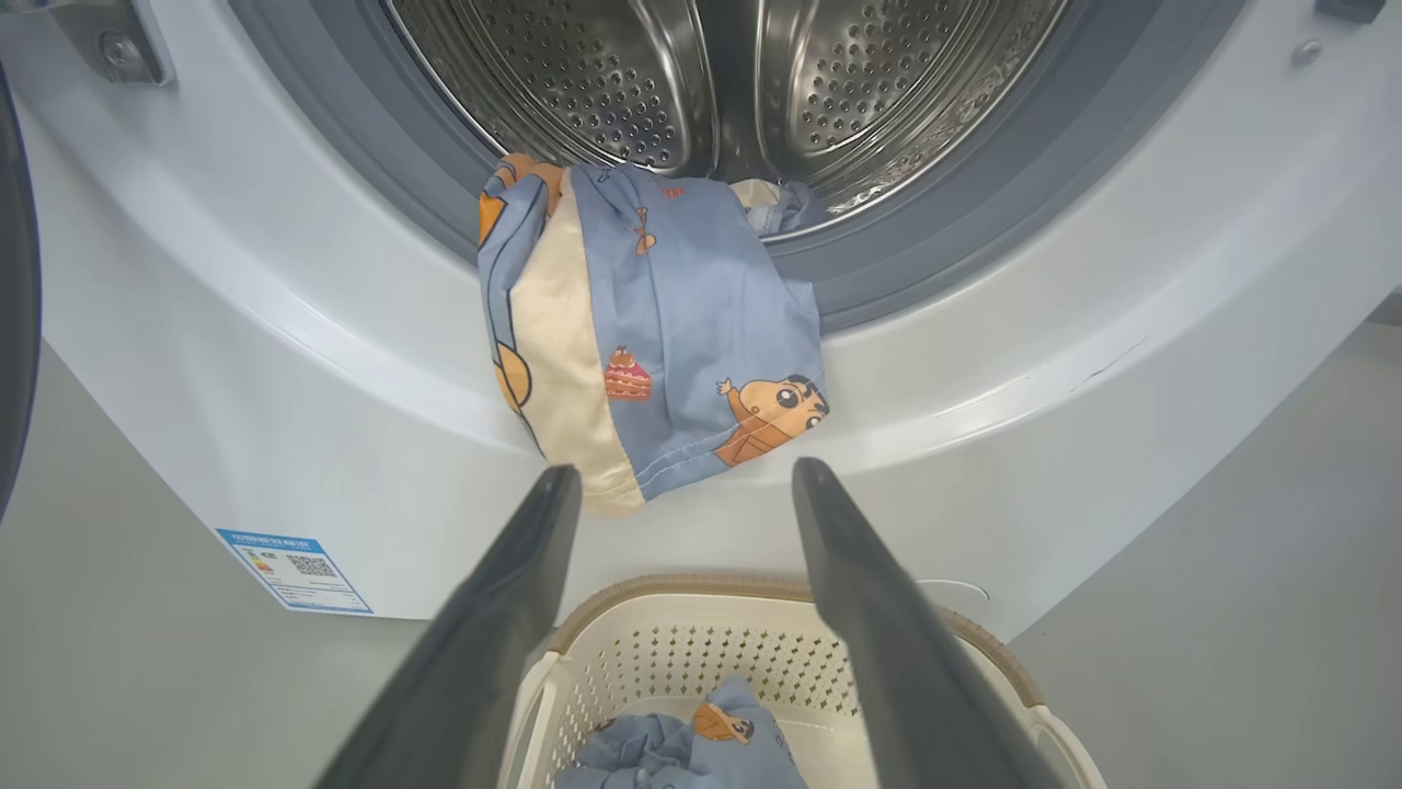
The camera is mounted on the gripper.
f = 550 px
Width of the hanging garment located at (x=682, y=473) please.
5.1 in wide.

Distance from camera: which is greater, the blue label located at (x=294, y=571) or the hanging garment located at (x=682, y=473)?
the blue label

